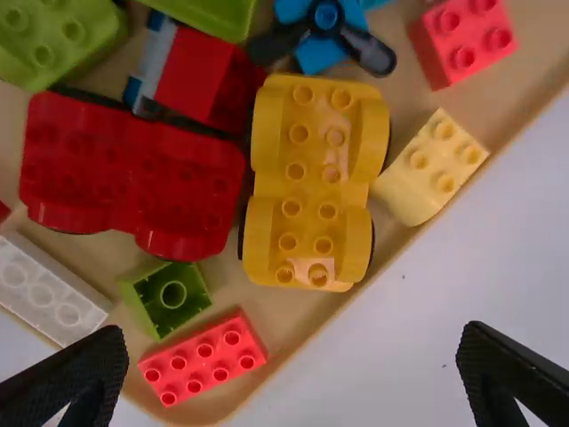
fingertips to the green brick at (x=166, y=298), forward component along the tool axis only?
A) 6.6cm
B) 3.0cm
A
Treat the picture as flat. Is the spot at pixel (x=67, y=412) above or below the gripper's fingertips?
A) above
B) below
B
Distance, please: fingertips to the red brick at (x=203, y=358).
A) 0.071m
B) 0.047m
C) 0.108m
C
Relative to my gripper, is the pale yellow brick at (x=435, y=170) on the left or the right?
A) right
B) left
A
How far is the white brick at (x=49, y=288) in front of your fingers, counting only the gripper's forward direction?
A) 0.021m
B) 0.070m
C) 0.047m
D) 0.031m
B
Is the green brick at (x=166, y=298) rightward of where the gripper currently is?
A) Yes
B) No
B
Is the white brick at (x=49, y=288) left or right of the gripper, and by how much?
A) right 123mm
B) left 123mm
B
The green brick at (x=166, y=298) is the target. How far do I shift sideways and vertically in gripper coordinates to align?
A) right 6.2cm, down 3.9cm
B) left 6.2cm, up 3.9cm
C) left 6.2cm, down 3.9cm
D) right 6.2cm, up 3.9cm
C
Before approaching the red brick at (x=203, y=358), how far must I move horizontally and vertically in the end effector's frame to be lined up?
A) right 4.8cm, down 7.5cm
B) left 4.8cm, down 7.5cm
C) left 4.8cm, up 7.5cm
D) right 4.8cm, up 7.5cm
B
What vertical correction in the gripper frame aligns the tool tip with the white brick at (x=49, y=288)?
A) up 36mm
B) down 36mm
B
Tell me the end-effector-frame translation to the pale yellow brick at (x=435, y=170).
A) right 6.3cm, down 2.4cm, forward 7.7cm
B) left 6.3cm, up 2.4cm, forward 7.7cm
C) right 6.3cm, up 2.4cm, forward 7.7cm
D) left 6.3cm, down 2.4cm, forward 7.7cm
C
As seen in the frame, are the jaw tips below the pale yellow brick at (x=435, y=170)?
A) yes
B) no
A
